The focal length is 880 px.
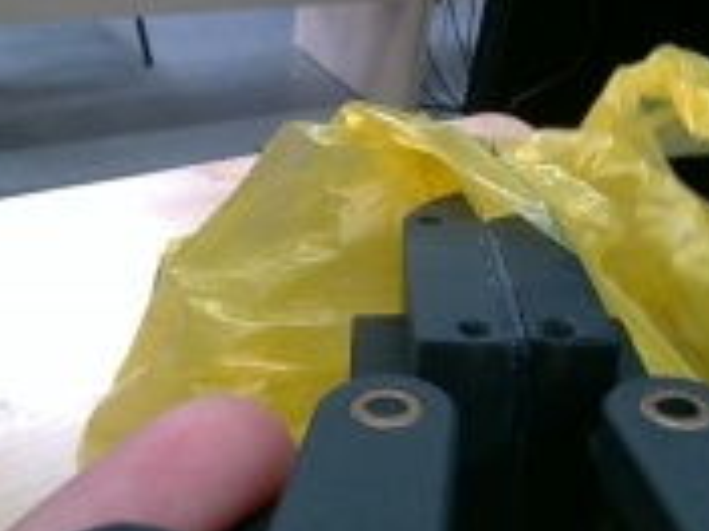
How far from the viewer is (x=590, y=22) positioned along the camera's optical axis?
151.5 cm

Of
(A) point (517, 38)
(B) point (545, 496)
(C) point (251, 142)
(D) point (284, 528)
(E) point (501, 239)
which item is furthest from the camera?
(C) point (251, 142)

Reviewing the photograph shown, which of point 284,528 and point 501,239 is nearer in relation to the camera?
point 284,528

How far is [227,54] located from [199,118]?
42.1cm

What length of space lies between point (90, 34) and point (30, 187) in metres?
0.827

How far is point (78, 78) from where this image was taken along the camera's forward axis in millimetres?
2147

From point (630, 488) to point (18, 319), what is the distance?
1.349 ft

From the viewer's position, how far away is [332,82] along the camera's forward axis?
7.640 ft

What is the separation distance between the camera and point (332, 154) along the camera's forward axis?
163 mm

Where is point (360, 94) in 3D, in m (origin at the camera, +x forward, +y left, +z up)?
(2.291, -0.018, 0.455)

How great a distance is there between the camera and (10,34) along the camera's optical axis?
2325 mm

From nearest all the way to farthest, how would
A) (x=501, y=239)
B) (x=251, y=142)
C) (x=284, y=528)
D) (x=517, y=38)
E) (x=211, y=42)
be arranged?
(x=284, y=528) → (x=501, y=239) → (x=517, y=38) → (x=251, y=142) → (x=211, y=42)

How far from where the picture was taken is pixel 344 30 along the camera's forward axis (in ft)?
7.485

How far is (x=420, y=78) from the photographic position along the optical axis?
2.140 meters

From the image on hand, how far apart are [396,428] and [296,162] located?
10.0 cm

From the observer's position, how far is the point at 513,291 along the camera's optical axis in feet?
0.304

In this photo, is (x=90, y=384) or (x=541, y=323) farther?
(x=90, y=384)

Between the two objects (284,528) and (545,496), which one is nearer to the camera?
(284,528)

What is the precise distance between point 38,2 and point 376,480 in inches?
66.41

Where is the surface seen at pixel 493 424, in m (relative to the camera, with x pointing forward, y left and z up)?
(0.083, -0.013, -0.015)

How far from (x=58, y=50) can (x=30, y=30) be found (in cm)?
16.2

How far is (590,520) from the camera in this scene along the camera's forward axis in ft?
0.275

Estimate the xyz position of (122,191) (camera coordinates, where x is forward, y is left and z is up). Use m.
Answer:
(0.544, 0.142, 0.047)
